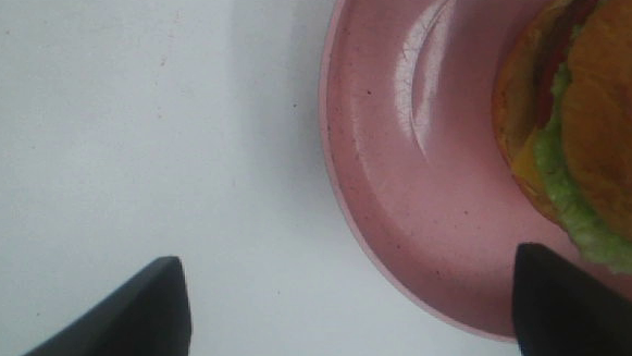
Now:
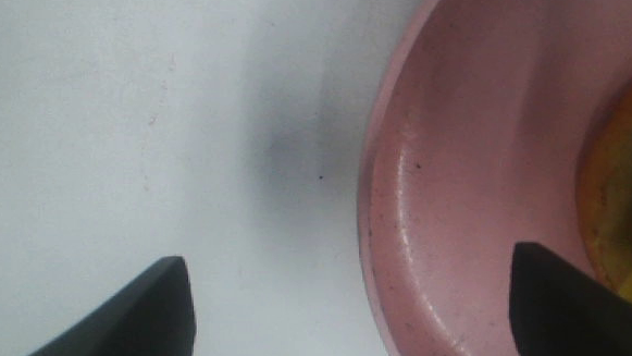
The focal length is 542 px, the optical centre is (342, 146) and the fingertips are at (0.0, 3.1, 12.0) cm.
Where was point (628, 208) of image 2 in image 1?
[523, 109]
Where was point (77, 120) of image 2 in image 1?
[106, 62]
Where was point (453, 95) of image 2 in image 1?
[390, 34]
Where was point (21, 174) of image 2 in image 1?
[63, 106]
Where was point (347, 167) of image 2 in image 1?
[313, 95]
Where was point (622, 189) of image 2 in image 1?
[518, 95]
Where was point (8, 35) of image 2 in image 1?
out of view
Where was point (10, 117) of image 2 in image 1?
[55, 61]
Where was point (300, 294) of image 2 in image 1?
[283, 201]
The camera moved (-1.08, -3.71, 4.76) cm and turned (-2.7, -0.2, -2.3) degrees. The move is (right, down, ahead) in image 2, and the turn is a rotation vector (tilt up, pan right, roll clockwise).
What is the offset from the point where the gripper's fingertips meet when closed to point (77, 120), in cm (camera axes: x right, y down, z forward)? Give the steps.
In image 1: (106, 62)
Lens distortion: small
Without the rotation = (106, 62) rotated by (2.7, 0.2, 2.3) degrees = (110, 26)
Shift in y = 26 - 120 = -94 px
Pixels from centre = 26 - 146 = -120 px
Depth = (focal length * move down - pixels from centre * move ahead) / shift = (542 * (-3.71) - (-120) * 4.76) / (-94) = (-2010.82 - (-571.2)) / (-94) = -1439.62 / (-94) = 15.3 cm
Right of the camera = (x - centre x) * depth / focal length = (77 - 342) * 15.3 / 542 = -7.5 cm
Down from the camera = (y - centre y) * depth / focal length = (120 - 146) * 15.3 / 542 = -0.7 cm
From the fingertips = (right, down, depth) - fingertips = (-7.5, -0.7, 15.3) - (0.0, 3.1, 12.0) = (-7.5, -3.8, 3.3) cm
Between the fingers? no
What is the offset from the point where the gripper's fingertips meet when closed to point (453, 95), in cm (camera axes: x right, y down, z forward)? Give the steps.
In image 1: (390, 34)
Lens distortion: small
Without the rotation = (390, 34) rotated by (2.7, 0.2, 2.3) degrees = (397, 9)
Shift in y = 9 - 95 = -86 px
Pixels from centre = 9 - 146 = -137 px
Depth = (focal length * move down - pixels from centre * move ahead) / shift = (542 * (-3.71) - (-137) * 4.76) / (-86) = (-2010.82 - (-652.12)) / (-86) = -1358.7 / (-86) = 15.8 cm
Right of the camera = (x - centre x) * depth / focal length = (453 - 342) * 15.8 / 542 = 3.2 cm
Down from the camera = (y - centre y) * depth / focal length = (95 - 146) * 15.8 / 542 = -1.5 cm
From the fingertips = (right, down, depth) - fingertips = (3.2, -1.5, 15.8) - (0.0, 3.1, 12.0) = (3.2, -4.6, 3.8) cm
Between the fingers? no
